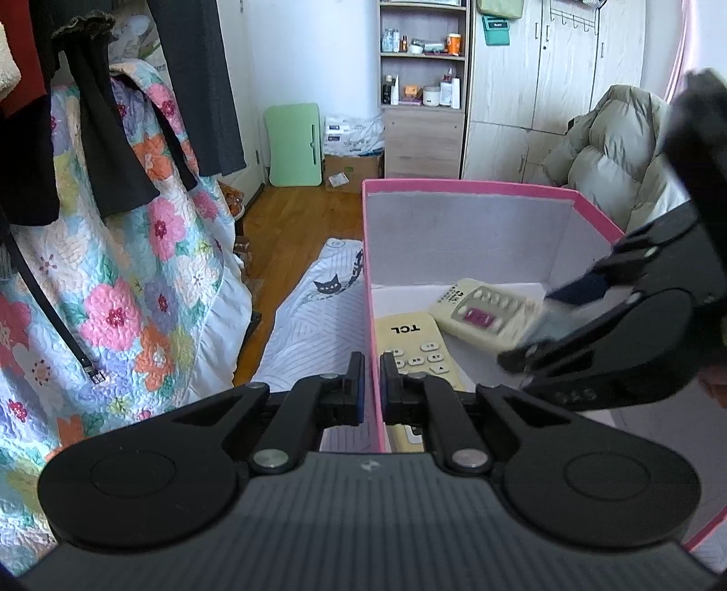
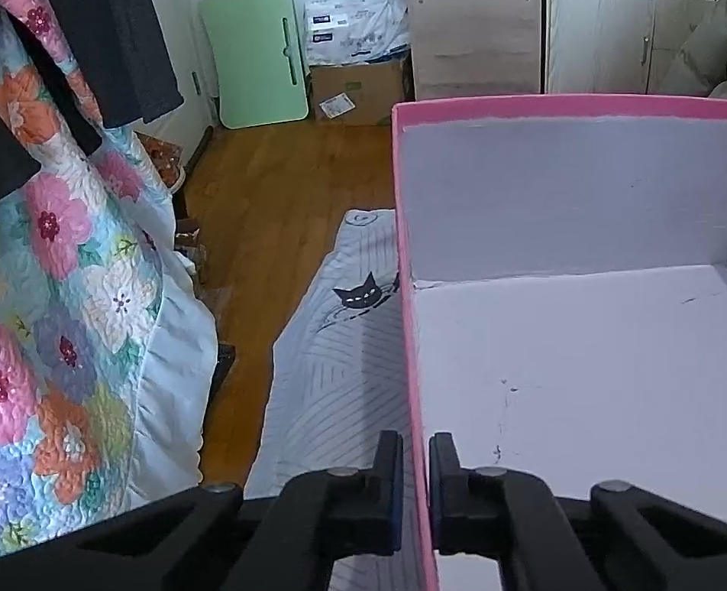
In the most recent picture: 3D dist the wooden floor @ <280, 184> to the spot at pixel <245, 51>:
66.0 cm
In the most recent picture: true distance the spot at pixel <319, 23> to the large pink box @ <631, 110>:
184.0 cm
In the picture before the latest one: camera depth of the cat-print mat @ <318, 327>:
28.1 cm
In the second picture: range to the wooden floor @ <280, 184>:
187.2 cm
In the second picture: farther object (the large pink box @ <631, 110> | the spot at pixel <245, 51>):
The spot at pixel <245, 51>
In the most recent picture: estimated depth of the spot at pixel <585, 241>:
29.5 cm
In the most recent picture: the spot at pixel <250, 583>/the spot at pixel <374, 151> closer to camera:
The spot at pixel <250, 583>
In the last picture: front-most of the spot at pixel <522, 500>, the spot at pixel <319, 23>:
The spot at pixel <522, 500>
